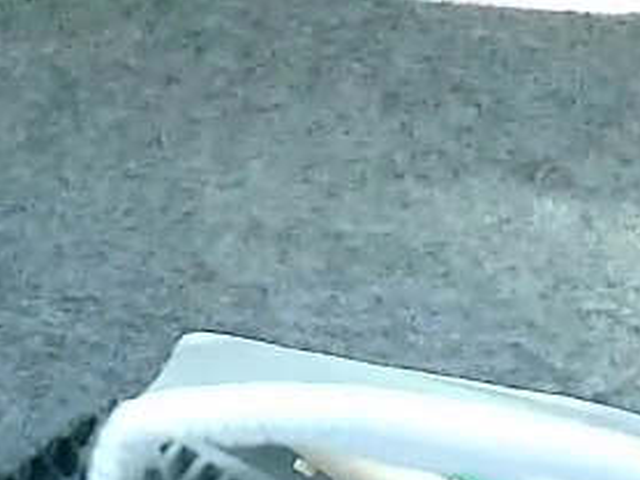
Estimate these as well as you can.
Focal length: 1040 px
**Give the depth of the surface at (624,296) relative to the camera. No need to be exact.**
0.31 meters

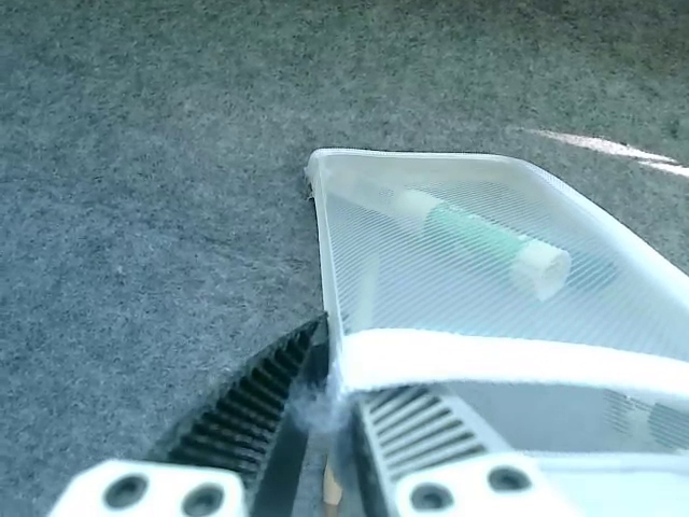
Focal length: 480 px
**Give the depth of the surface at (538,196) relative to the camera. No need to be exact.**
0.27 meters

